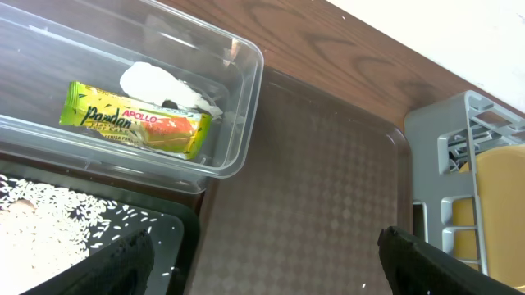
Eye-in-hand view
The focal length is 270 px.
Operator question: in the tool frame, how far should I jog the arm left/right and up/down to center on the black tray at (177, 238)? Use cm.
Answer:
It's 9.0 centimetres to the left and 13.0 centimetres down.
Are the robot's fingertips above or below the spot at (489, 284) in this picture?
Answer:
The robot's fingertips appear above the spot at (489, 284) in the picture.
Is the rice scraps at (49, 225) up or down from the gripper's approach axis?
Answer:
The gripper should go down.
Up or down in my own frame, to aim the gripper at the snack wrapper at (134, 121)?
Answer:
The gripper should go down.
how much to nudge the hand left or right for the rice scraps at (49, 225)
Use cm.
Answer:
19.1 centimetres to the left, more or less.
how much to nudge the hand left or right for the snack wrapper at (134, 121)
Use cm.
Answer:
13.3 centimetres to the left, more or less.
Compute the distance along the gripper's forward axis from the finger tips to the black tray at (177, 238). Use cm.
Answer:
13.2 centimetres ahead.
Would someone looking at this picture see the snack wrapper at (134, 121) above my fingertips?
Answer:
Yes.
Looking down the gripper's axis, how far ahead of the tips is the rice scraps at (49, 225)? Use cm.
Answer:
Still 10.8 centimetres.
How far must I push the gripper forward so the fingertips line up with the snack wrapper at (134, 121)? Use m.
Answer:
0.181 metres forward.
